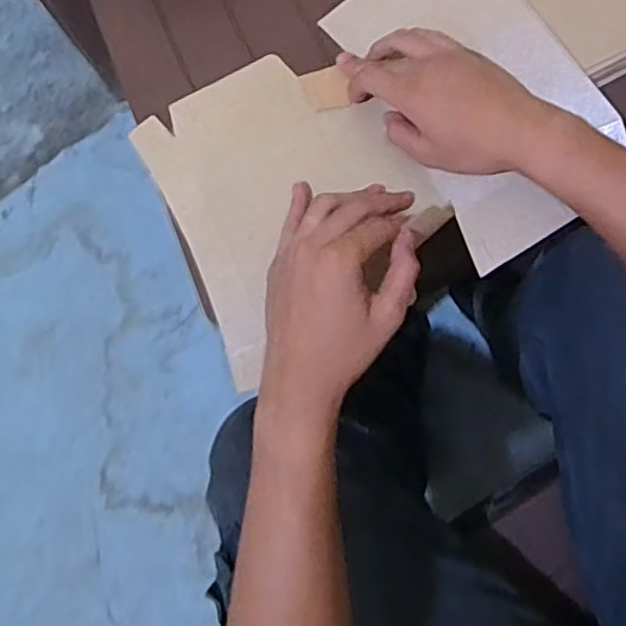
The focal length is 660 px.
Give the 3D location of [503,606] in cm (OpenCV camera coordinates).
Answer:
(14.4, 19.9, 54.9)

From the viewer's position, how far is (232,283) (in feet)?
1.65

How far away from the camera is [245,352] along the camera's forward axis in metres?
0.49

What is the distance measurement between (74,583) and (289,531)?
780mm

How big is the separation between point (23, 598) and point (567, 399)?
0.85m

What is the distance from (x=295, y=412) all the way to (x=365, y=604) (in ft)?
0.63

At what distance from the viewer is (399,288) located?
17.08 inches

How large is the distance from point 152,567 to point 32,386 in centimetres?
32.1

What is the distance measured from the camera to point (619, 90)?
19.09 inches

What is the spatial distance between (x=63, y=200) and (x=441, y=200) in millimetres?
893

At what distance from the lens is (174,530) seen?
1110mm

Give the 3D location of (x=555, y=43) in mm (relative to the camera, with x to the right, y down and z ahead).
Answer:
(185, -205, 455)

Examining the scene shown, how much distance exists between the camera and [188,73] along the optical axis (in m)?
0.54

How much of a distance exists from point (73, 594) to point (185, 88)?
807 millimetres

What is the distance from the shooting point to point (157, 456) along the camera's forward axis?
1115mm

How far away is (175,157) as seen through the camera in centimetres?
53.0

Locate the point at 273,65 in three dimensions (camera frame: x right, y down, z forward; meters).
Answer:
(-0.033, -0.211, 0.532)

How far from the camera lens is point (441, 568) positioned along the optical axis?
0.56 m
